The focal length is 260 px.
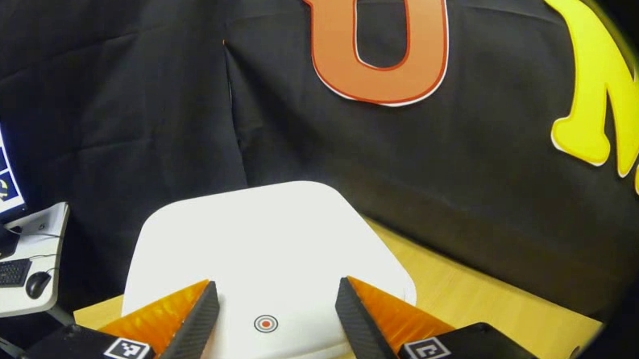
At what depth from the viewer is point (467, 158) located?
0.337m

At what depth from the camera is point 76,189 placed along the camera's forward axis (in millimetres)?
519

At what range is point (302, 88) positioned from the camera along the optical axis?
496mm

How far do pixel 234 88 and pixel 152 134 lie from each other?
0.266 meters

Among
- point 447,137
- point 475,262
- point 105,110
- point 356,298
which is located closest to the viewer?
point 356,298

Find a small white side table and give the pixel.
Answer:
(13, 295)

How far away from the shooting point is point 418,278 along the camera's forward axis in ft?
1.417

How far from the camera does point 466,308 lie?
351 mm

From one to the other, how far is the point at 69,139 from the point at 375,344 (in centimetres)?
83.6

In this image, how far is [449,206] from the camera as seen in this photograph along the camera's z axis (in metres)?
0.384

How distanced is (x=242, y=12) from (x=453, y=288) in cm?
83.2

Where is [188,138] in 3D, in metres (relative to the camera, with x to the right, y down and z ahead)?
(-0.357, -0.133, 0.632)

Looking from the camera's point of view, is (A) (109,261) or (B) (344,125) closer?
(B) (344,125)

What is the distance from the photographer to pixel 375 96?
1.321 feet

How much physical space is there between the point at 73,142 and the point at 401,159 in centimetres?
82.6

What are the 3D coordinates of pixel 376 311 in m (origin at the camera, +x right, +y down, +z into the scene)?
(0.029, 0.071, 0.106)

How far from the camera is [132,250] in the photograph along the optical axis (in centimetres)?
68.2

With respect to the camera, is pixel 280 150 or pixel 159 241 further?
pixel 280 150
